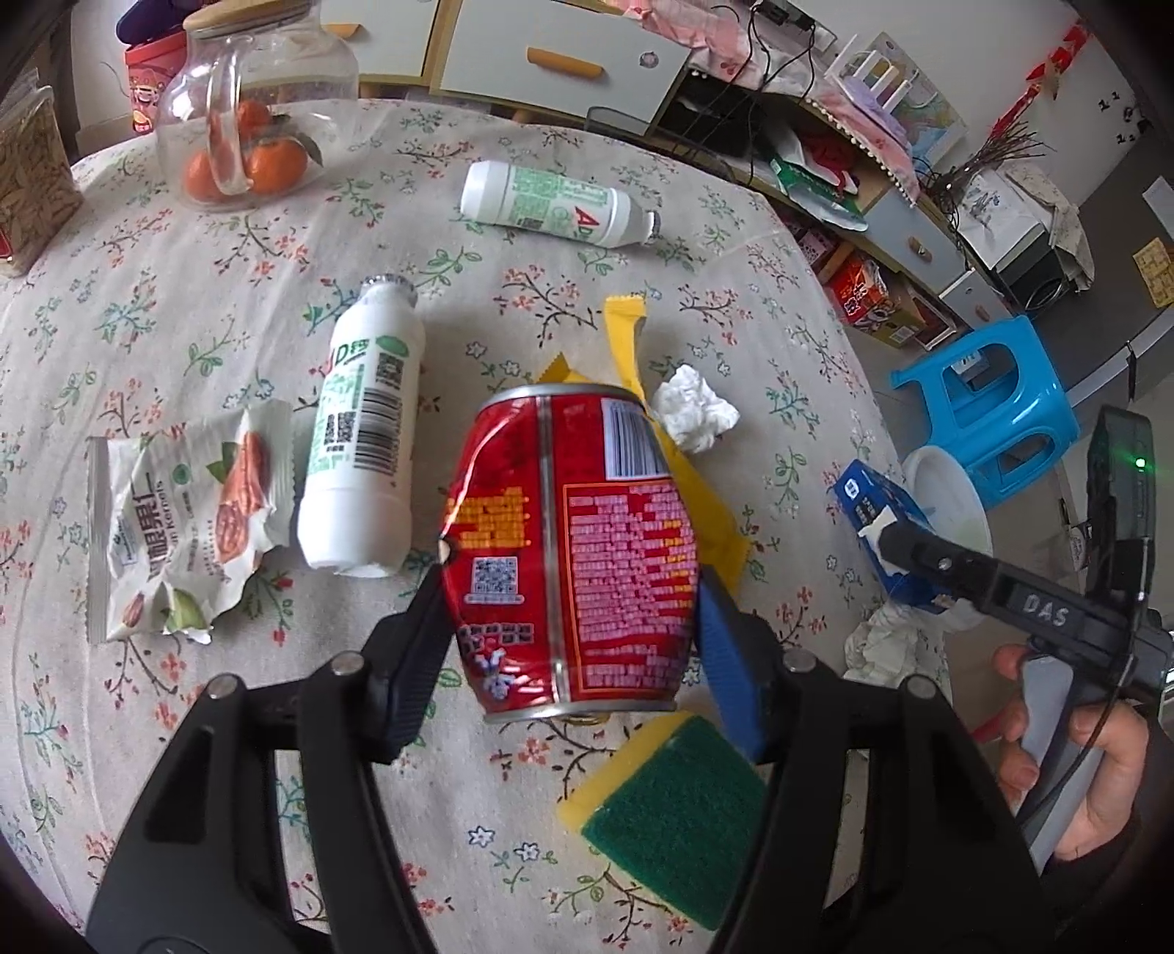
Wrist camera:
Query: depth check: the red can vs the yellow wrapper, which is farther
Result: the yellow wrapper
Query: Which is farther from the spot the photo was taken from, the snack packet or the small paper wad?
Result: The small paper wad, I'd say.
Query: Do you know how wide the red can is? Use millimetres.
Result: That'd be about 61 mm.
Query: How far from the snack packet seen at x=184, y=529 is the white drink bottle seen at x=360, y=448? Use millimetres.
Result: Approximately 79 mm.
